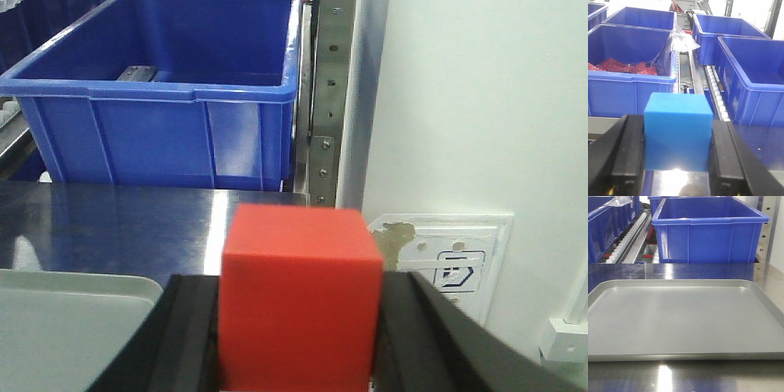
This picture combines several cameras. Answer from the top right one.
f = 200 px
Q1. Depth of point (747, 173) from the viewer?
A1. 7.9 cm.

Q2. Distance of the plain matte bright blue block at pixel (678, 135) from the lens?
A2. 10.2 cm.

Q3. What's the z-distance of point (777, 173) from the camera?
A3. 44.1 cm.

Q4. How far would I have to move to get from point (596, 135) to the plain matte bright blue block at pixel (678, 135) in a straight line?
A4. 59.1 cm.

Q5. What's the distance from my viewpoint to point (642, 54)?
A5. 95.2 cm.

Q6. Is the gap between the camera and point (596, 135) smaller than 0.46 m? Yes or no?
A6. No.

